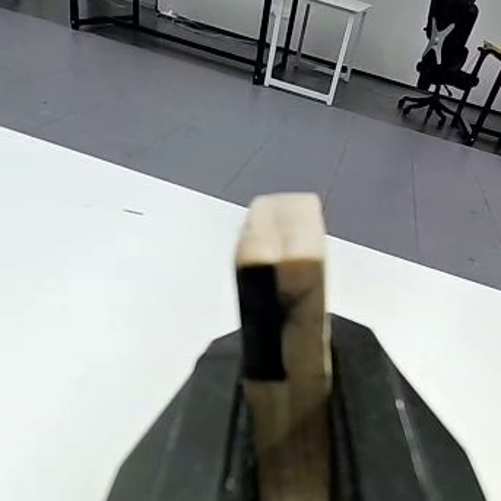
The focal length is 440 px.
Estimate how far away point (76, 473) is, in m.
0.22
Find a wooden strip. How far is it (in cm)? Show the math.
Position in the image: (289, 361)
Edge pixels: (253, 420), (328, 417)
Size in the image = √((328 − 253)² + (420 − 417)²) = 75 px
Real size ≈ 1.1 cm
Distance from the camera = focal length × real size / size in the image = 440 × 1.1 / 75 = 6.5 cm
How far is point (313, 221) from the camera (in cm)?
6.9
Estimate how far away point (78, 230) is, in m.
0.39
